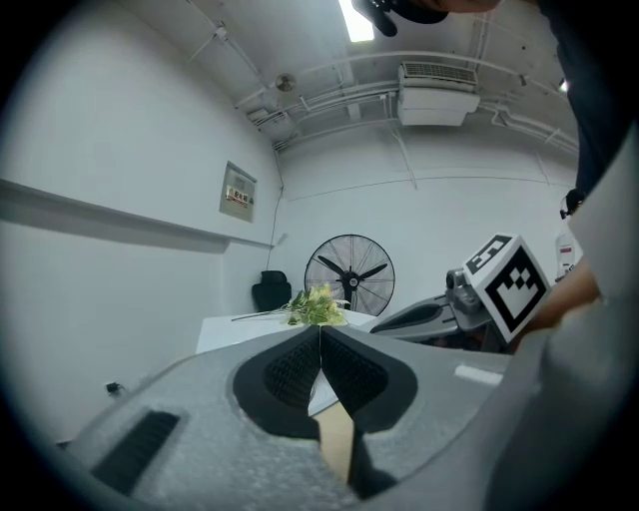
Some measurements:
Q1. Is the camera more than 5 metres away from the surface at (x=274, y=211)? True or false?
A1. false

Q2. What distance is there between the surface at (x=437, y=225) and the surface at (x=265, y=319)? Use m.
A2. around 1.9 metres

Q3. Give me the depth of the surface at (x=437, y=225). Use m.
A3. around 1.4 metres

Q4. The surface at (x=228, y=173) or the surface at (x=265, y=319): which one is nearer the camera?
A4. the surface at (x=265, y=319)

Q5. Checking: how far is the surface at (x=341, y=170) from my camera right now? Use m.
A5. around 1.8 metres

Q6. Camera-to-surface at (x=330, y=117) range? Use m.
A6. around 1.8 metres

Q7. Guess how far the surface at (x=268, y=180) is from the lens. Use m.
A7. around 1.8 metres

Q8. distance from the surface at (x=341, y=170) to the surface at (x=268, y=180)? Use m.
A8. around 1.0 metres

